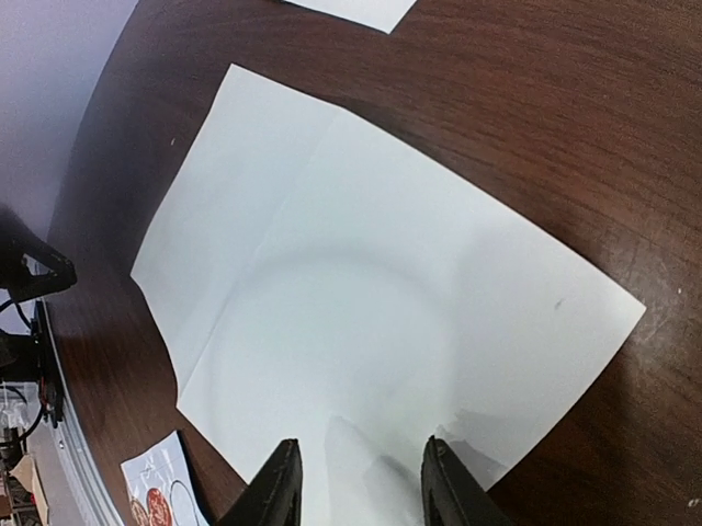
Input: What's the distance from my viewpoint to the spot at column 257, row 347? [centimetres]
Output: 13.7
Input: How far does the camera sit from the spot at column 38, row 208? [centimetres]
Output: 42.4
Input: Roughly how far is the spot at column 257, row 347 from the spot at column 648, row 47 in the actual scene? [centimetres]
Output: 16.8
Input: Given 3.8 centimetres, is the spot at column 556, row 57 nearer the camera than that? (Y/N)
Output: N
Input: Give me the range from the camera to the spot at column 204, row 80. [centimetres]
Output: 19.3
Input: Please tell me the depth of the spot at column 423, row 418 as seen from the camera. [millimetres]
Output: 98
